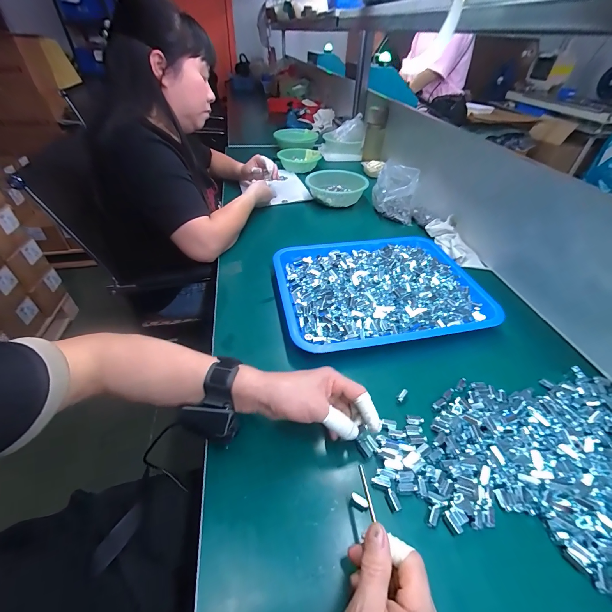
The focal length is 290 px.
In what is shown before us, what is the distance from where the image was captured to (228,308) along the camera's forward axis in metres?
0.563

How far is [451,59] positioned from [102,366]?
200.0 centimetres

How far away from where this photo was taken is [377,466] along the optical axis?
0.356 meters

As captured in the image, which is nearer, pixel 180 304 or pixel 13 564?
pixel 13 564

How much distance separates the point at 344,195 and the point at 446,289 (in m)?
0.438

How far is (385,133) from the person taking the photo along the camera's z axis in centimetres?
109.8

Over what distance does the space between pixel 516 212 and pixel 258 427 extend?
0.625 meters

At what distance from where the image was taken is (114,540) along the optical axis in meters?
0.359

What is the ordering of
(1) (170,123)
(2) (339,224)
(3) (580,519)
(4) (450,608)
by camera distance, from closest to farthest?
(4) (450,608), (3) (580,519), (1) (170,123), (2) (339,224)

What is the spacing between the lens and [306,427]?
39.9 cm

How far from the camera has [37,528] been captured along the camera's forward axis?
381 millimetres

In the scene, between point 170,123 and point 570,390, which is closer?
point 570,390

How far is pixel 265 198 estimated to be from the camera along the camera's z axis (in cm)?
82.7

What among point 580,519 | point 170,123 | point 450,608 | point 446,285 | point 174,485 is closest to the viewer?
point 450,608

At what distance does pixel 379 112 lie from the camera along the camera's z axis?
1.069 metres

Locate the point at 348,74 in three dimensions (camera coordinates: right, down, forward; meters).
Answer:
(0.217, -1.176, 1.491)

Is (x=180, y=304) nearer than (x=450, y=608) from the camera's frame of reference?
No

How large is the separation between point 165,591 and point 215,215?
0.642 m

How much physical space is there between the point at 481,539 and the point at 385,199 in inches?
29.03

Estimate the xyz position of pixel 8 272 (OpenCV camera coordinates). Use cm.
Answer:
(-117.6, -13.2, 115.9)

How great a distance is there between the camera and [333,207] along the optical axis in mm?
884

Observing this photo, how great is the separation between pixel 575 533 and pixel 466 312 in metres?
0.320

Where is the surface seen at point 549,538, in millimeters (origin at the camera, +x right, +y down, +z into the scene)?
(258, 247, 311)
